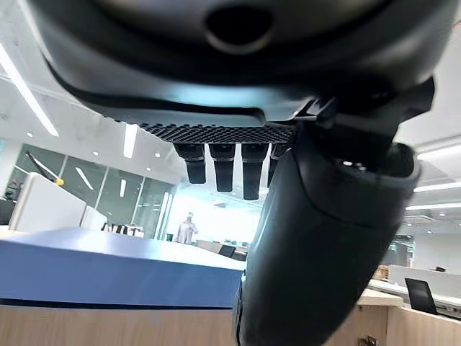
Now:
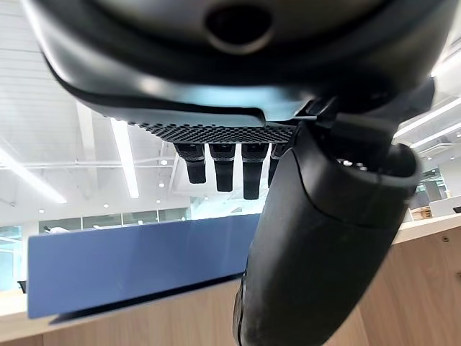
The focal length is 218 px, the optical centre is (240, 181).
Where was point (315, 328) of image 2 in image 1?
on the gripper
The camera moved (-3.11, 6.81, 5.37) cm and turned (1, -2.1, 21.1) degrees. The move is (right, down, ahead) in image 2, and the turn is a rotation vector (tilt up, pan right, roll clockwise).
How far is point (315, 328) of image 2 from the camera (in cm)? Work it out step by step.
Match in image 1: it moves with the camera, so can't triangulate
Depth by eye ≈ 7.2 cm
